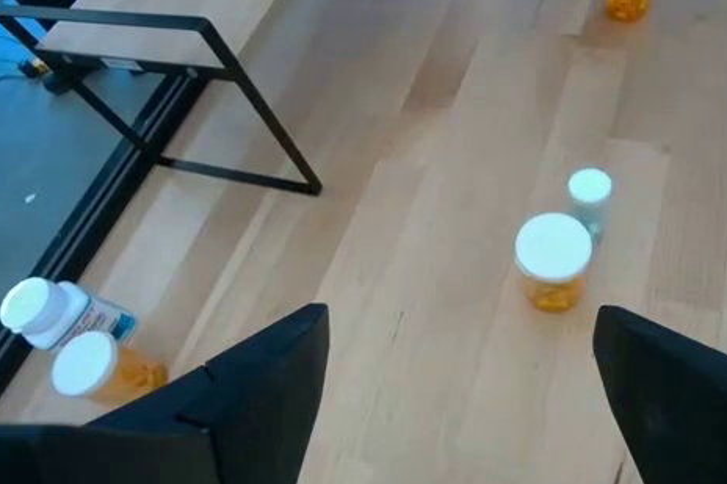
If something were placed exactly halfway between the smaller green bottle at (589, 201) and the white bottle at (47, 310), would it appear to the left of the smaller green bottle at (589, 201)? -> yes
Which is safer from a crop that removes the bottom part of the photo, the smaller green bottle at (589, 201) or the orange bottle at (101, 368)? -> the smaller green bottle
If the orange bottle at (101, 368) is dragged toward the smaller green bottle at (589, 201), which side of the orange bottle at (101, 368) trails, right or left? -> left
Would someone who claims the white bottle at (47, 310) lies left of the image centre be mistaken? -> no
